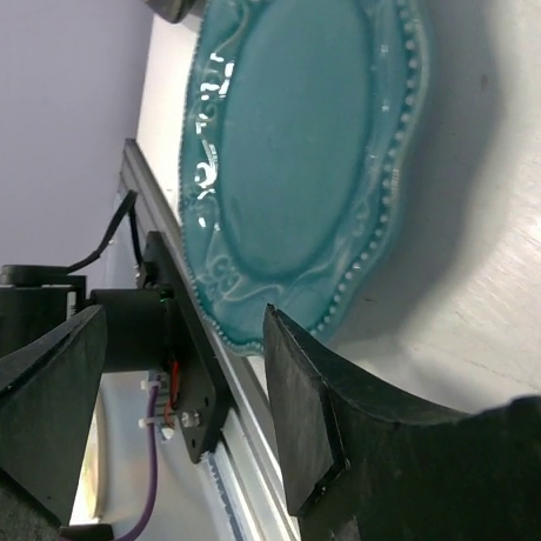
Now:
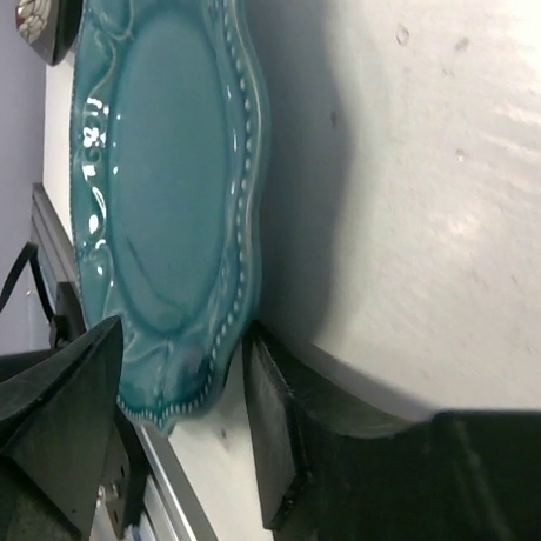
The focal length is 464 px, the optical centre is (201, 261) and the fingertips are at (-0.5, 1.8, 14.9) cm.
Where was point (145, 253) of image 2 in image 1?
[258, 204]
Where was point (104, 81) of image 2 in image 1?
[230, 40]
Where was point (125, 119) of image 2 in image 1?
[248, 77]
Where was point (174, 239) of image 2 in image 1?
[293, 190]
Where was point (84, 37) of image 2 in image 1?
out of view
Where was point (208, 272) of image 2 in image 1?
[331, 221]
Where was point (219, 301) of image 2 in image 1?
[351, 243]
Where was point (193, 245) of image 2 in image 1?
[315, 195]
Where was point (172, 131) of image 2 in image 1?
[304, 88]
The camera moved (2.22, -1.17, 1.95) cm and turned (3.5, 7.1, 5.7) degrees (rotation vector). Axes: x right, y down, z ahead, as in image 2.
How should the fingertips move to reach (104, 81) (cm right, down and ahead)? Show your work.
Same point in image 1: (230, 40)
Lens distortion: small
Without the rotation = (230, 40) rotated by (-3.5, -7.1, -5.7) degrees = (152, 74)
Parallax in x = 152 - 104 = 48 px
Pixels from centre = 152 - 201 = -49 px
Depth = (focal length · move right - pixels from centre · move ahead) / parallax = (464 · 2.22 - (-49) · 1.95) / 48 = (1030.08 - (-95.55)) / 48 = 1125.63 / 48 = 23.5 cm
Right of the camera = (x - centre x) · depth / focal length = (104 - 201) · 23.5 / 464 = -4.9 cm
Down from the camera = (y - centre y) · depth / focal length = (81 - 261) · 23.5 / 464 = -9.1 cm
Offset = (right, down, depth) - fingertips = (-4.9, -9.1, 23.5) - (-0.5, 1.8, 14.9) = (-4.4, -10.9, 8.6) cm
Would closing now pinch that exact spot? no
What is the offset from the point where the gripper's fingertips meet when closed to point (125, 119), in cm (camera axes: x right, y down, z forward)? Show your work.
Same point in image 1: (248, 77)
Lens distortion: small
Without the rotation = (248, 77) rotated by (-3.5, -7.1, -5.7) degrees = (173, 109)
Parallax in x = 173 - 125 = 48 px
Pixels from centre = 173 - 201 = -28 px
Depth = (focal length · move right - pixels from centre · move ahead) / parallax = (464 · 2.22 - (-28) · 1.95) / 48 = (1030.08 - (-54.6)) / 48 = 1084.68 / 48 = 22.6 cm
Right of the camera = (x - centre x) · depth / focal length = (125 - 201) · 22.6 / 464 = -3.7 cm
Down from the camera = (y - centre y) · depth / focal length = (119 - 261) · 22.6 / 464 = -6.9 cm
Offset = (right, down, depth) - fingertips = (-3.7, -6.9, 22.6) - (-0.5, 1.8, 14.9) = (-3.2, -8.7, 7.7) cm
Would closing now pinch that exact spot? no
